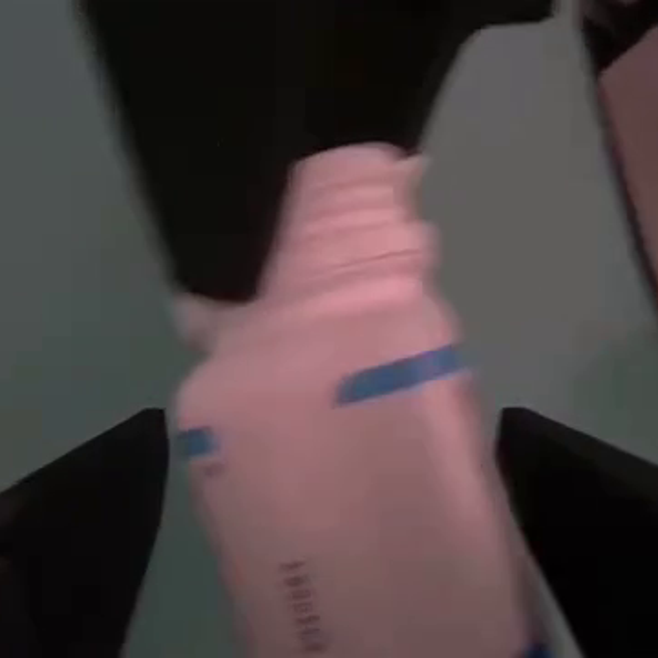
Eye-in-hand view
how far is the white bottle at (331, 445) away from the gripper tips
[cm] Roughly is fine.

approximately 5 cm

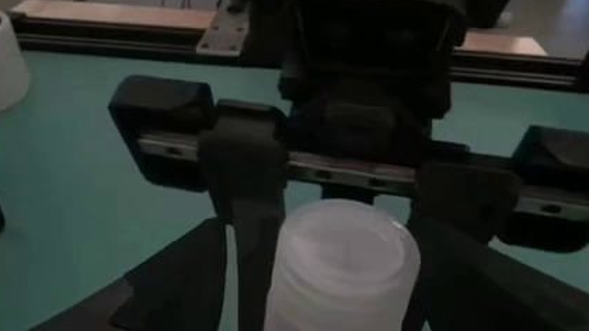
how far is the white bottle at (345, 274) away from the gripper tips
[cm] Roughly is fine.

approximately 2 cm

